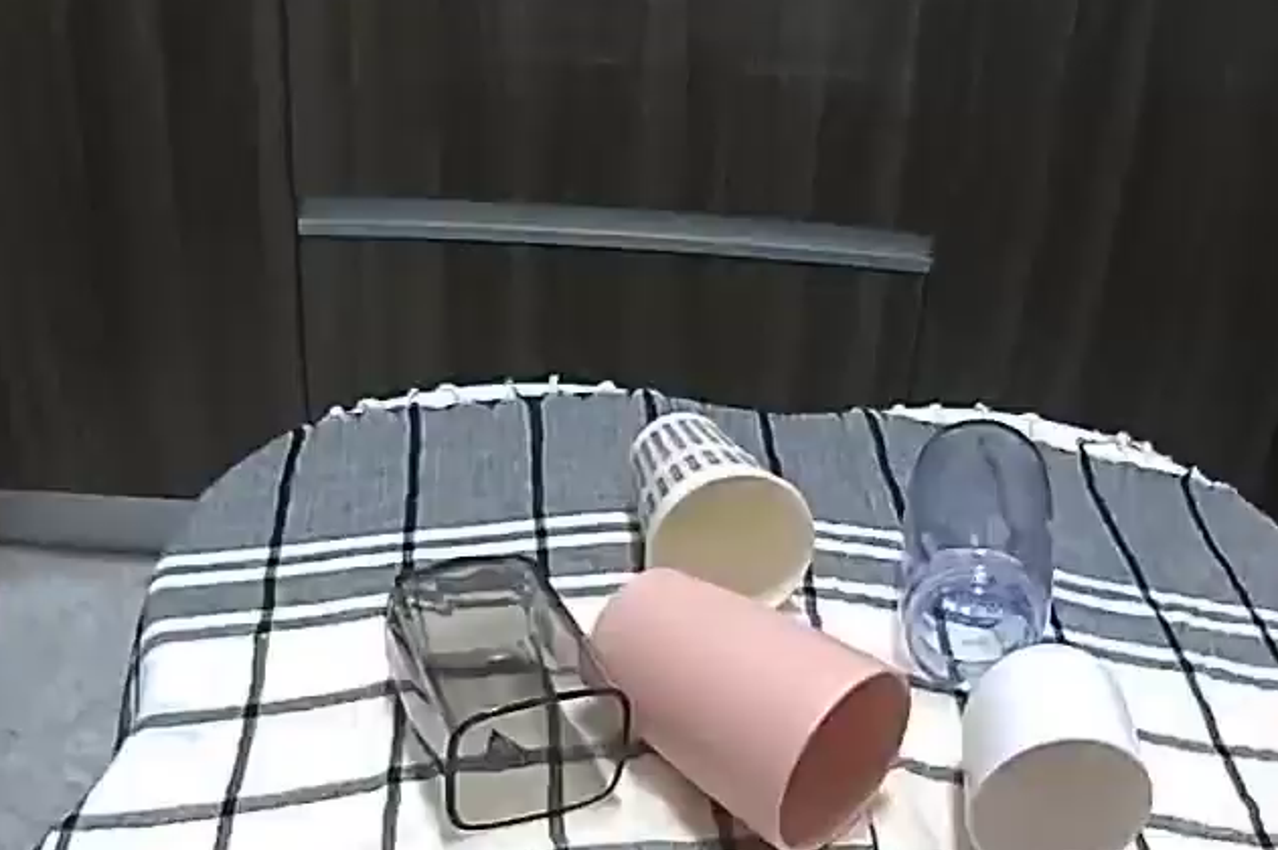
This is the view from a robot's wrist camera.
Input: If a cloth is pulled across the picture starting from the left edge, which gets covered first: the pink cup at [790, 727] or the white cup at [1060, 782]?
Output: the pink cup
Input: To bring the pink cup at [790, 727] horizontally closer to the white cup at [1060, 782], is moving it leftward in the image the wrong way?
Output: yes
